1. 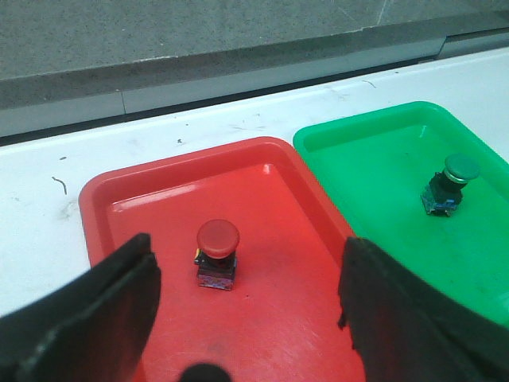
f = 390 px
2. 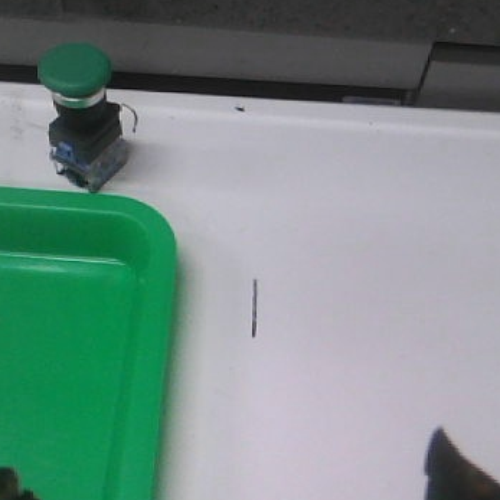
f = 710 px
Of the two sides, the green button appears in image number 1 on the right.
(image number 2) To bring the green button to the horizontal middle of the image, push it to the right.
